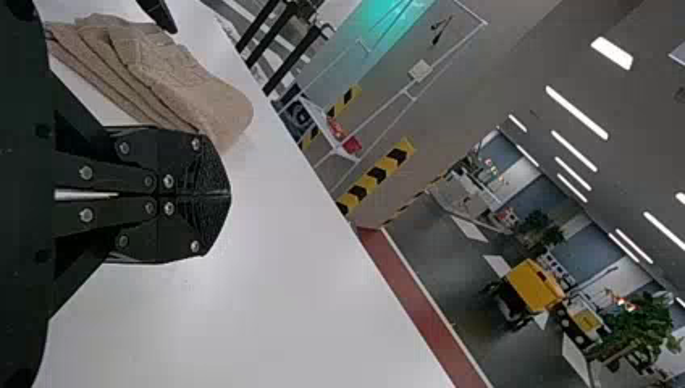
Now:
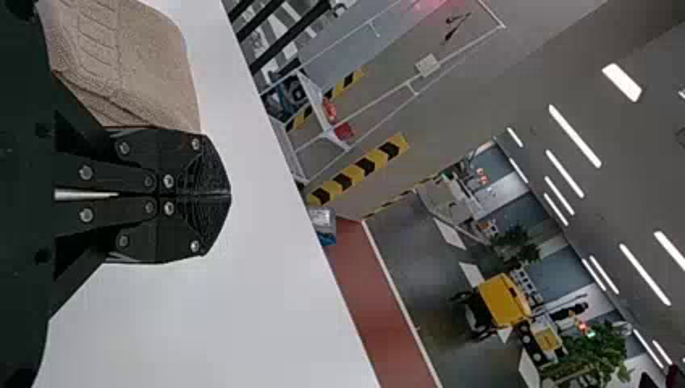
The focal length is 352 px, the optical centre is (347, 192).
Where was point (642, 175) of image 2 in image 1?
[651, 140]
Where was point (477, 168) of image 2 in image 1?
[485, 160]
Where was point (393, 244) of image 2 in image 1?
[415, 247]
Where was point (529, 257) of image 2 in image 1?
[553, 240]
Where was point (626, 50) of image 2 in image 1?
[608, 24]
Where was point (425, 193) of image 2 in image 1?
[438, 192]
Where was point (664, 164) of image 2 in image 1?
[671, 125]
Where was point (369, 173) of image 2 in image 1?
[381, 181]
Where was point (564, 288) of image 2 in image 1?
[596, 266]
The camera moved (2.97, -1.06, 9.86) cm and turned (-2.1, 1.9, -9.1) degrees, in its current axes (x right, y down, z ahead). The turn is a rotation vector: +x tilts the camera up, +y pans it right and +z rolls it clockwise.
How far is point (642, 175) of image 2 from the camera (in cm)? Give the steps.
In image 1: (651, 140)
Lens distortion: small
Corrected for the turn = (651, 140) rotated by (2.1, -1.9, 9.1) degrees = (637, 175)
Disparity in x = 637 - 642 = -5 px, too small to triangulate
Depth ~ 425.8 cm
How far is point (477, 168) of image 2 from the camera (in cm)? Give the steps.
In image 1: (485, 160)
Lens distortion: small
Corrected for the turn = (485, 160) rotated by (2.1, -1.9, 9.1) degrees = (476, 169)
Disparity in x = 476 - 477 = -1 px, too small to triangulate
Depth ~ 1202.3 cm
